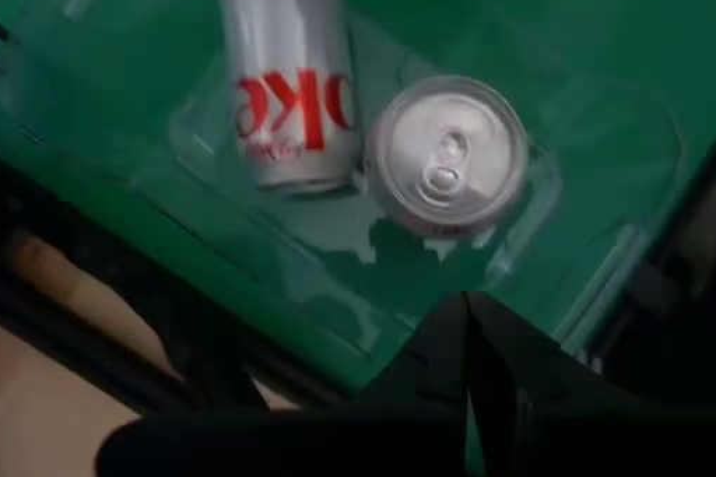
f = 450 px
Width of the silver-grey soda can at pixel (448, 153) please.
6.1 cm.
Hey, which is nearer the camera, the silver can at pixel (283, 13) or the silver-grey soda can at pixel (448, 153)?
The silver-grey soda can.
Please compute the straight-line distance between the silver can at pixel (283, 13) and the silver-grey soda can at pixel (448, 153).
12.7 cm.
